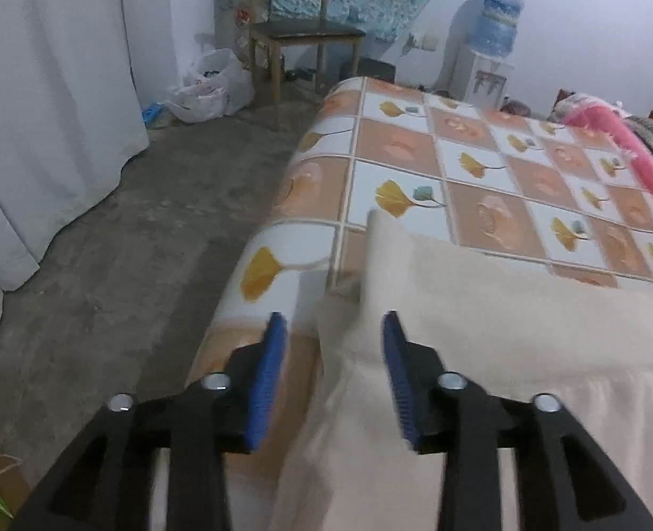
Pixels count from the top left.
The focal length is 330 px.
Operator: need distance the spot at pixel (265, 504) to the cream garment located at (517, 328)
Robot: roughly 16.3 cm
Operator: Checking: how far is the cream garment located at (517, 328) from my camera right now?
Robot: roughly 14.9 cm
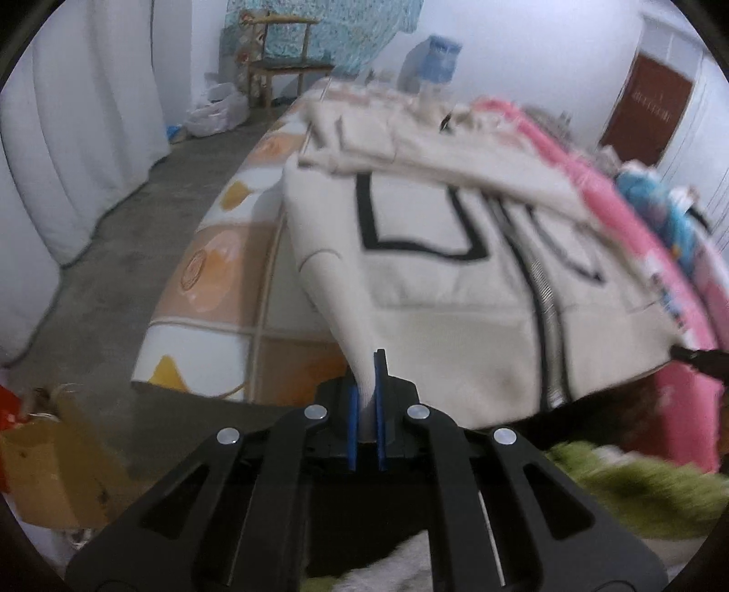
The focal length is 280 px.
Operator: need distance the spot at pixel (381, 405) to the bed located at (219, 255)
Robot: roughly 17.5 cm
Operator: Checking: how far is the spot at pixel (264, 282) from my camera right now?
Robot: roughly 18.9 cm
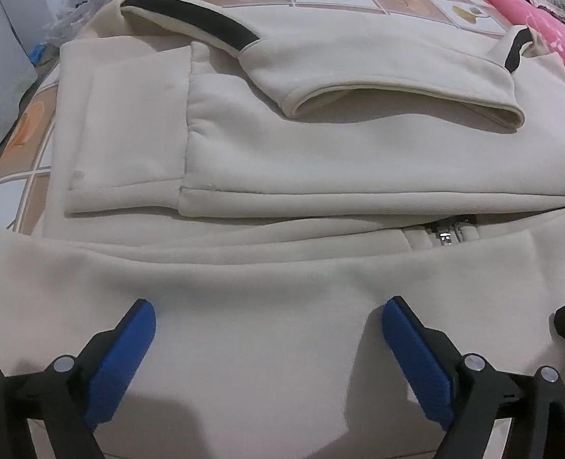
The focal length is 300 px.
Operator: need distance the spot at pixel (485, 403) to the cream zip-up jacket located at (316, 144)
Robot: roughly 13.3 cm
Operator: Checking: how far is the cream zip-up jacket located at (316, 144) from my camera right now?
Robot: roughly 14.9 cm
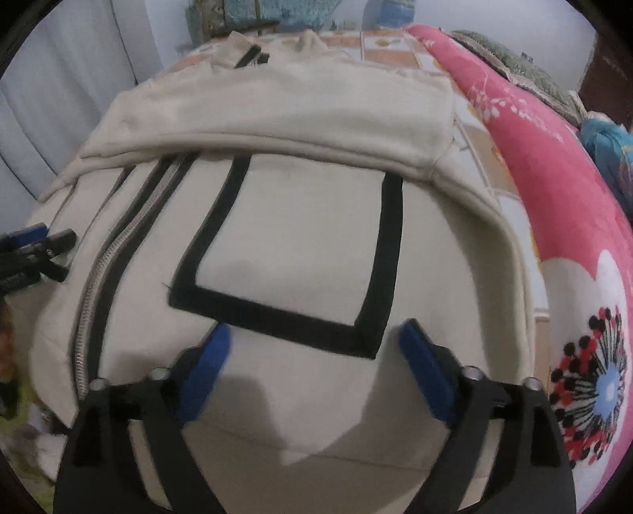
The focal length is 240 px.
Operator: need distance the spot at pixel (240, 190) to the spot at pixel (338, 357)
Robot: roughly 12.0 cm
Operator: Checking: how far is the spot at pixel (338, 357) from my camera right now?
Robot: roughly 11.0 cm
